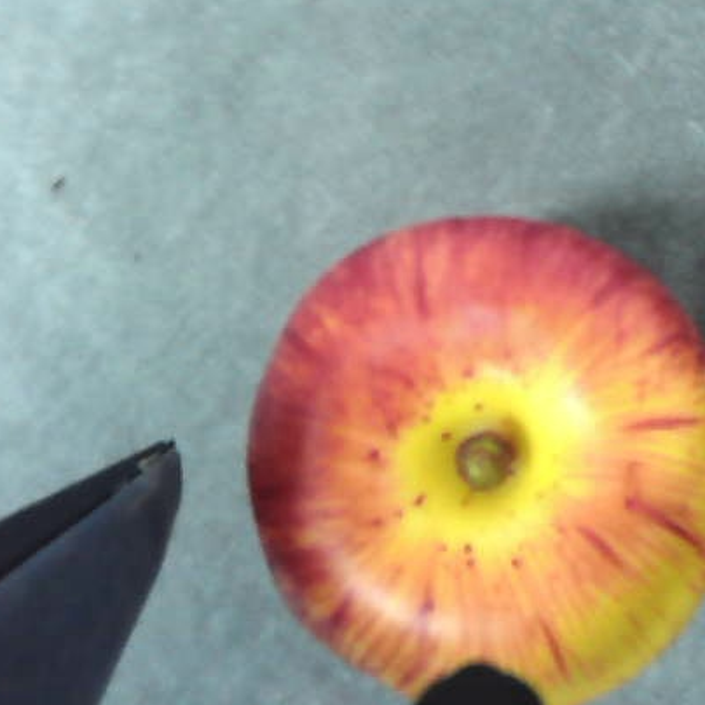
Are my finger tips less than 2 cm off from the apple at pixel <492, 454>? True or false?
false
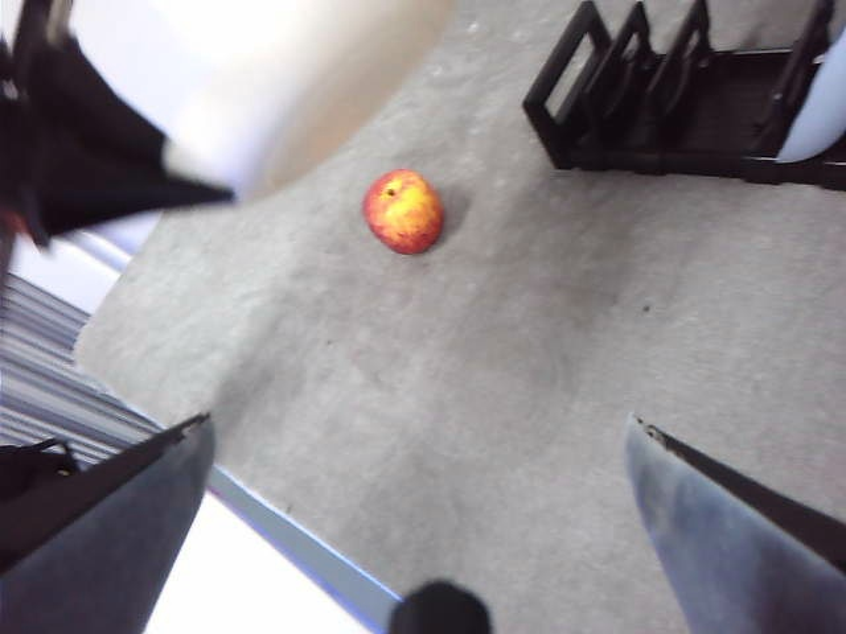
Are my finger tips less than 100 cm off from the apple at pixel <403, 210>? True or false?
true
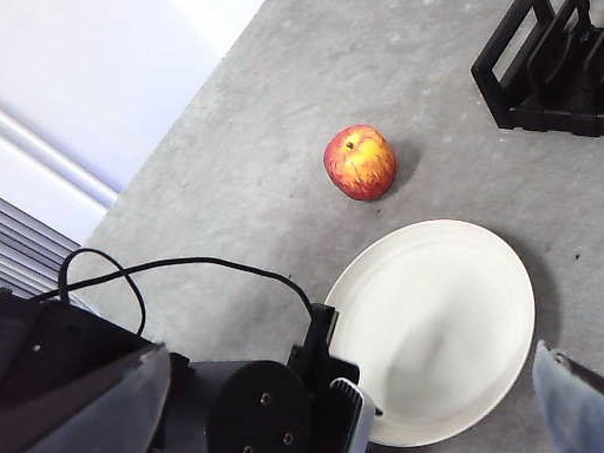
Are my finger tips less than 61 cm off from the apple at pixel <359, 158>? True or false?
true
